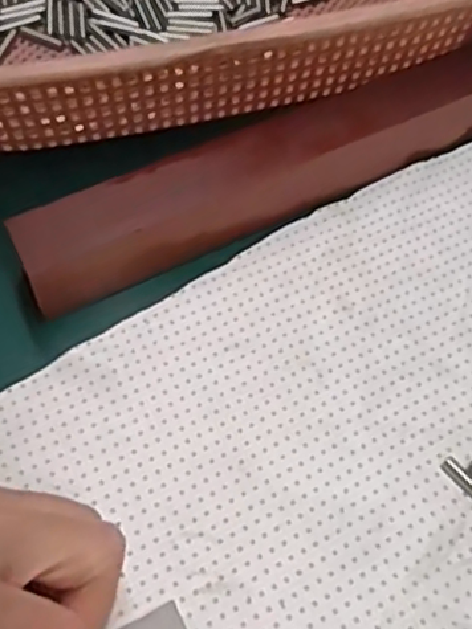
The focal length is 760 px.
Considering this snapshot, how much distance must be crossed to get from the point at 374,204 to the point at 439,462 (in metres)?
0.113

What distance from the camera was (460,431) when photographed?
0.937ft

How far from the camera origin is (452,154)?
0.345 m

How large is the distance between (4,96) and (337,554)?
204 mm

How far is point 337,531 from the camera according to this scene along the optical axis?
0.268 metres

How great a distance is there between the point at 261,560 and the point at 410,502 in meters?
0.055

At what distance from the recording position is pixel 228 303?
304mm

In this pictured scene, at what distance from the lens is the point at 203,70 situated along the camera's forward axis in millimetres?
293

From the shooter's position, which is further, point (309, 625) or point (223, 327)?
point (223, 327)

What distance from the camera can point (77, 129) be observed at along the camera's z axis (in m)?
0.312

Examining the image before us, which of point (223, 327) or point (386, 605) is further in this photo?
point (223, 327)

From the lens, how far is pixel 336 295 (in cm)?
31.1

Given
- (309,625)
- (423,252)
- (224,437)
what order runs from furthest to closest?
(423,252), (224,437), (309,625)

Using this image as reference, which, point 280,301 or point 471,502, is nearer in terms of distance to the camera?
point 471,502

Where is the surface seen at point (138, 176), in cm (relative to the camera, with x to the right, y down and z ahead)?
(-3.7, -5.3, 28.9)

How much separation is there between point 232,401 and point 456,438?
0.083 m

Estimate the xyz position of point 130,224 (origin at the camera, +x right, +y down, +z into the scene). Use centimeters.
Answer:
(-4.2, -3.6, 30.0)

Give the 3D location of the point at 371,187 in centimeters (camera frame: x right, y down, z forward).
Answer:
(6.1, -5.7, 33.4)

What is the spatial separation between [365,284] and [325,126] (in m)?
0.067

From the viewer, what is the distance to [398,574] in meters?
0.263

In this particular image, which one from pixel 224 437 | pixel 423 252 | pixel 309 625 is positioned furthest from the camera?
pixel 423 252

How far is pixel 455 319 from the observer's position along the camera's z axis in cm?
30.7

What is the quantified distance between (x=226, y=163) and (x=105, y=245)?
0.189 ft
